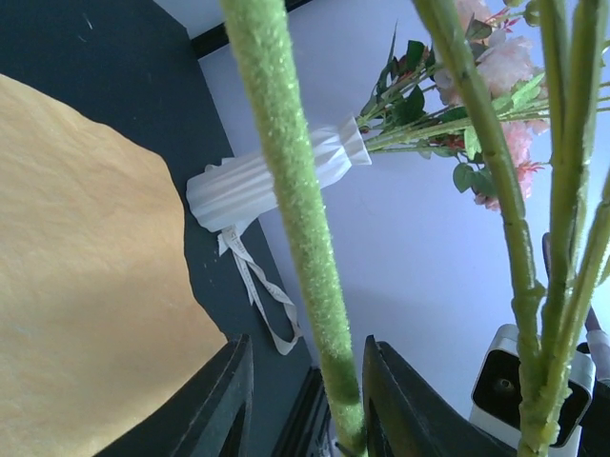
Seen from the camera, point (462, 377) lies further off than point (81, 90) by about 370 millimetres.
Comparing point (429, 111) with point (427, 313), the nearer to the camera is point (429, 111).
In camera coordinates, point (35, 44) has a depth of 335 millimetres.
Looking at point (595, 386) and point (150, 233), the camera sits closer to point (595, 386).
